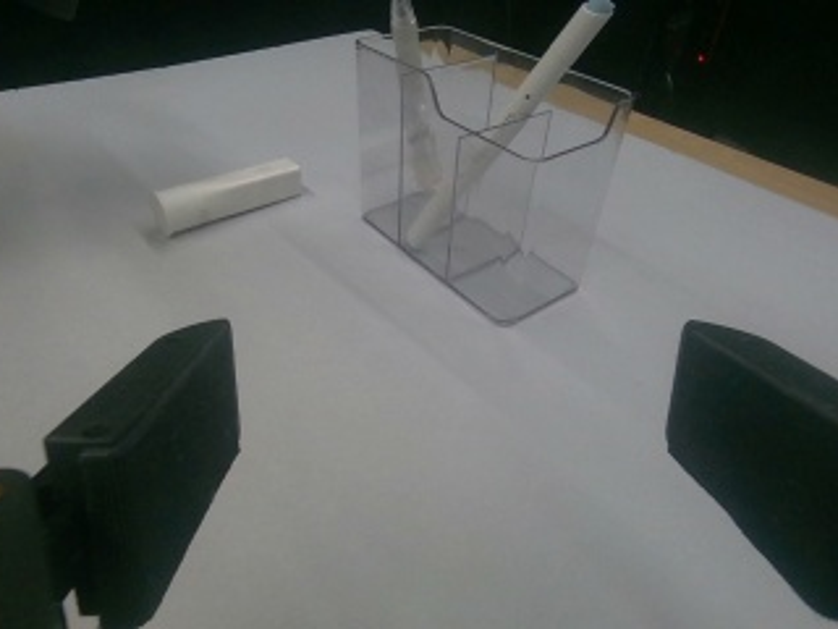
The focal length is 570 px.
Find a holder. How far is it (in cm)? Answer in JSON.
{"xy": [504, 245], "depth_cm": 24.6}
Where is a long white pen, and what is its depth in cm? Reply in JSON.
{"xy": [530, 87], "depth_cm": 25.9}
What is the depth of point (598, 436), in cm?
22.6
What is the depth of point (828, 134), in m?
1.486
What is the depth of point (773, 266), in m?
0.323
